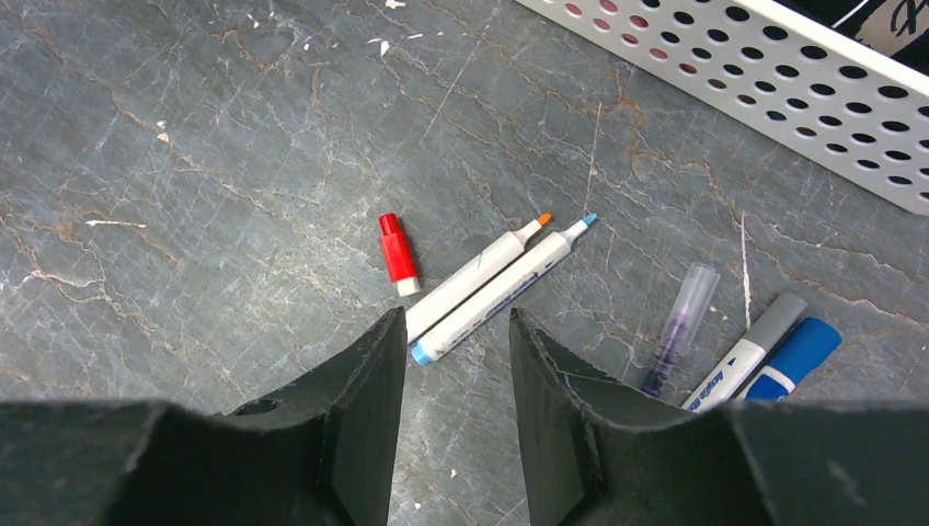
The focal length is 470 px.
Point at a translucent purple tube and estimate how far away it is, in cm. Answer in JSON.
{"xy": [679, 323], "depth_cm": 22.3}
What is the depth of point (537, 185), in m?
0.24
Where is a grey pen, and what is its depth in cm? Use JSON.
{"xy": [752, 349], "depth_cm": 21.9}
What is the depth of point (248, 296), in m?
0.24
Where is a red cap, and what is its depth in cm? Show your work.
Location: (399, 254)
Opposite edges: (386, 214), (410, 295)
Apparent size = sqrt((410 - 386)**2 + (295 - 214)**2) = 84 px
True size ~ 4.1 cm
Depth = focal length * true size / apparent size = 470 * 4.1 / 84 = 22.9 cm
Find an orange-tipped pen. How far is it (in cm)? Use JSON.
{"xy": [473, 279], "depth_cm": 22.8}
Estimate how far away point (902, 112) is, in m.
0.17
